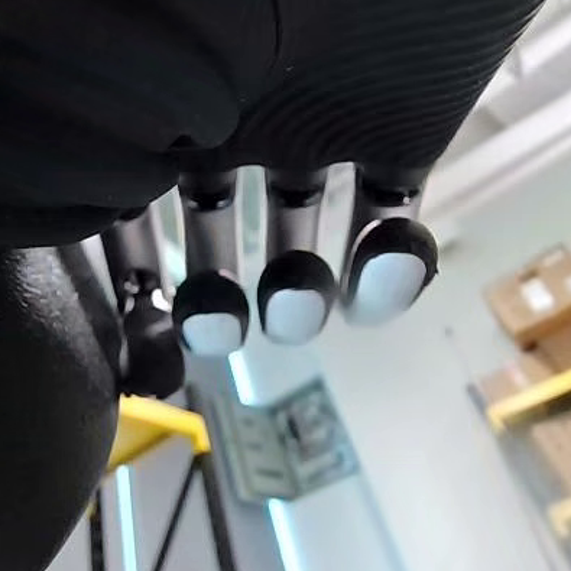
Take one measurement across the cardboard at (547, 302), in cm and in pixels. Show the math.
Real span ≈ 20.4 cm
Edge pixels: (526, 265), (562, 326)
Span in the image = √((562 − 526)² + (326 − 265)²) = 71 px
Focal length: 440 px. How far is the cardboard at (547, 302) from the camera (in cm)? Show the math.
Depth = focal length × real span ÷ span in the image = 440 × 20.4 ÷ 71 = 126.4 cm
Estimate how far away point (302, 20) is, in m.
0.055
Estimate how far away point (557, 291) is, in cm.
123.7
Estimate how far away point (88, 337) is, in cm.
9.1
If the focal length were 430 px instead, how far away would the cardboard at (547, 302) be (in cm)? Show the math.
Depth = focal length × real span ÷ span in the image = 430 × 20.4 ÷ 71 = 123.5 cm
